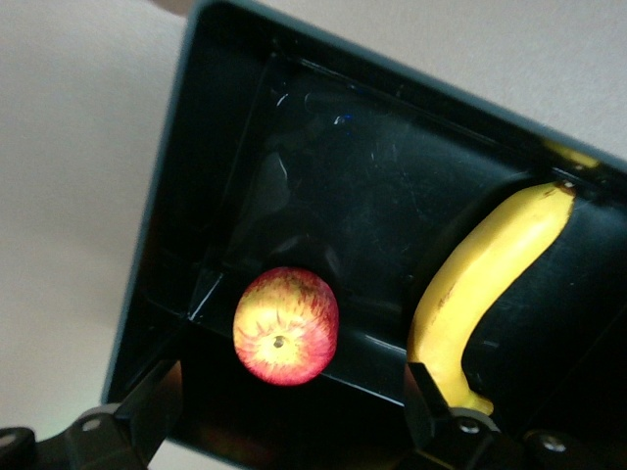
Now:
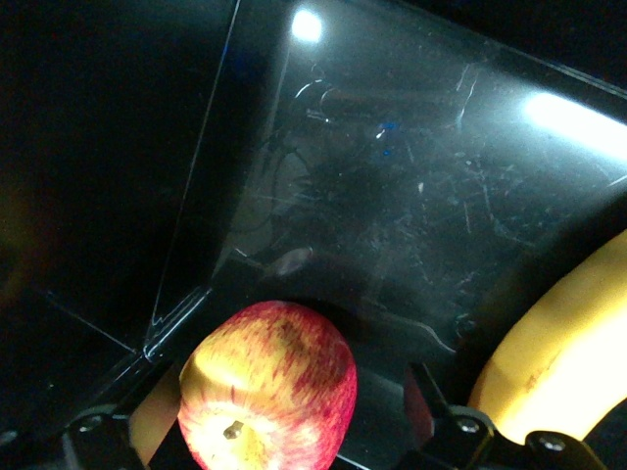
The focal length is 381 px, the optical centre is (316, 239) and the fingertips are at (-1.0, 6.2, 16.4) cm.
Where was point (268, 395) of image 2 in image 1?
[298, 314]
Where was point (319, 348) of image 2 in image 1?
[316, 286]
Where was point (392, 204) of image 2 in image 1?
[357, 204]
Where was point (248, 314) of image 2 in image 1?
[266, 277]
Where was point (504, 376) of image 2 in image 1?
[427, 303]
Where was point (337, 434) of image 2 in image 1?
[336, 332]
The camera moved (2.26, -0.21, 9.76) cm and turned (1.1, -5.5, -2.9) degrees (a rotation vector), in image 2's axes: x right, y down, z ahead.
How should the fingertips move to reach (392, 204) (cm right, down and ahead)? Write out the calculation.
Same point in image 1: (357, 204)
Lens distortion: small
Without the rotation = (357, 204) rotated by (-1.1, 5.5, 2.9) degrees = (396, 214)
Parallax in y = 214 - 204 = 10 px
Pixels from centre = 214 - 239 = -25 px
Depth = (focal length * move down - pixels from centre * move ahead) / parallax = (381 * (-0.21) - (-25) * 9.76) / 10 = (-80.01 - (-244)) / 10 = 163.99 / 10 = 16.4 cm
Right of the camera = (x - centre x) * depth / focal length = (392 - 316) * 16.4 / 381 = 3.3 cm
Down from the camera = (y - centre y) * depth / focal length = (204 - 239) * 16.4 / 381 = -1.5 cm
From the fingertips = (right, down, depth) - fingertips = (3.3, -1.5, 16.4) - (-1.0, 6.2, 16.4) = (4.3, -7.7, 0.0) cm
Would the fingertips close on that exact spot? no
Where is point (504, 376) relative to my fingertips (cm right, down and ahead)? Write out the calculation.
Same point in image 1: (427, 303)
Lens distortion: small
Without the rotation = (427, 303) rotated by (-1.1, 5.5, 2.9) degrees = (465, 320)
Parallax in y = 320 - 376 = -56 px
Pixels from centre = 320 - 239 = 81 px
Depth = (focal length * move down - pixels from centre * move ahead) / parallax = (381 * (-0.21) - 81 * 9.76) / (-56) = (-80.01 - 790.56) / (-56) = -870.57 / (-56) = 15.5 cm
Right of the camera = (x - centre x) * depth / focal length = (504 - 316) * 15.5 / 381 = 7.6 cm
Down from the camera = (y - centre y) * depth / focal length = (376 - 239) * 15.5 / 381 = 5.6 cm
From the fingertips = (right, down, depth) - fingertips = (7.6, 5.6, 15.5) - (-1.0, 6.2, 16.4) = (8.6, -0.6, -0.9) cm
Would the fingertips close on that exact spot? no
